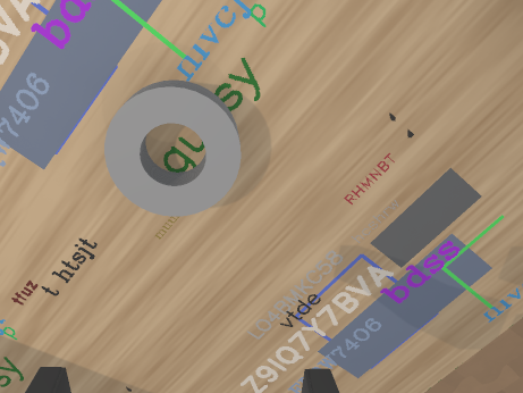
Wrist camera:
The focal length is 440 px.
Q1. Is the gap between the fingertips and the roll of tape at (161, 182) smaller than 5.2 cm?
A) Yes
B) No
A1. B

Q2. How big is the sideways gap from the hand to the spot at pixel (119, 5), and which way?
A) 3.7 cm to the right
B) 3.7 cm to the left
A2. B

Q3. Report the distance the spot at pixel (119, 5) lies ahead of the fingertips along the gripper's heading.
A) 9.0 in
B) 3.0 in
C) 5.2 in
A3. C

